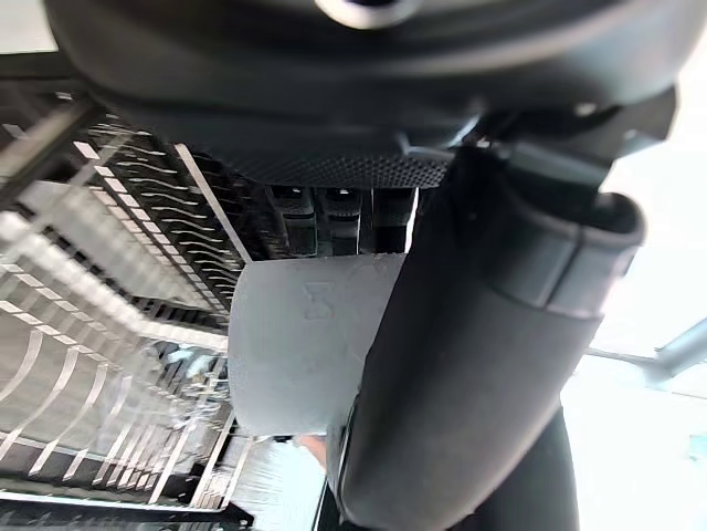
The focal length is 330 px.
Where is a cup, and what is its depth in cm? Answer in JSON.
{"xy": [298, 344], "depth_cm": 9.5}
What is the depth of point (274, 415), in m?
0.098
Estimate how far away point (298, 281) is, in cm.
10.1
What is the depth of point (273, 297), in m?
0.100
